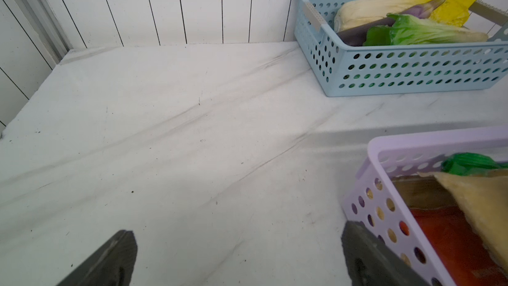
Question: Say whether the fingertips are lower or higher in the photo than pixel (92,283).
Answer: higher

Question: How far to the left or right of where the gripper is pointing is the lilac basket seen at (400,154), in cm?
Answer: 13.2 to the right

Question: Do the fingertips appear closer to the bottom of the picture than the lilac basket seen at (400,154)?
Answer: yes

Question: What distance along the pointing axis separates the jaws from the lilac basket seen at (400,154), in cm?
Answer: 6.8

